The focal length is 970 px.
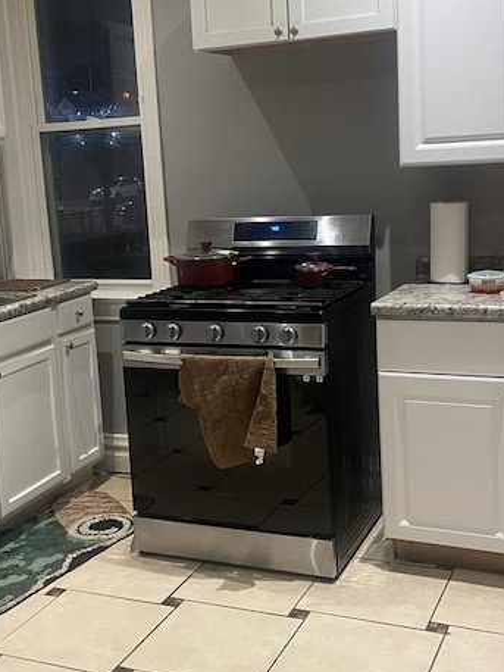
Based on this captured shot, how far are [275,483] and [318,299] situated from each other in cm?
63

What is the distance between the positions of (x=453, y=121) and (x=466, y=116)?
0.15 ft

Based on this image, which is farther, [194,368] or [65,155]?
[65,155]

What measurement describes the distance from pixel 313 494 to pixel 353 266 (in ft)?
2.95

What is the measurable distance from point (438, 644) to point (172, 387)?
3.92 feet

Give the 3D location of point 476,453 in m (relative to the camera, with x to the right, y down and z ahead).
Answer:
(0.71, 0.37, 3.12)

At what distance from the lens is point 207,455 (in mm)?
3329

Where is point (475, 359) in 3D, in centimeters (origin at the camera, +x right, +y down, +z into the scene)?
(70, 7, 307)

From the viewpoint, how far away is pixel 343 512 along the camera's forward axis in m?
3.32

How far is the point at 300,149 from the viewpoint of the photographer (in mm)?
3784

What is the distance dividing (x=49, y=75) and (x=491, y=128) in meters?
2.14

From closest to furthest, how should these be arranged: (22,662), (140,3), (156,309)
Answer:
1. (22,662)
2. (156,309)
3. (140,3)

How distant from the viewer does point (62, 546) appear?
3623mm

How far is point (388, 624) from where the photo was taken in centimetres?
296

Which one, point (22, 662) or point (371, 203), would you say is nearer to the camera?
point (22, 662)

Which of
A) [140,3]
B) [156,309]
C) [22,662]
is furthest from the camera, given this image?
[140,3]

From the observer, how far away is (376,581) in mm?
3237

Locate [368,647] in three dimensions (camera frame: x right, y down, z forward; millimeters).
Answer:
(333, 894, 2825)

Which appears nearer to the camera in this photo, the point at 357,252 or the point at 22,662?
the point at 22,662

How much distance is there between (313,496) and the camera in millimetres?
3233

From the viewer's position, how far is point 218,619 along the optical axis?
3.04 m

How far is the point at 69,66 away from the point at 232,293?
1.54 meters

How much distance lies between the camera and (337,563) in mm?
3268
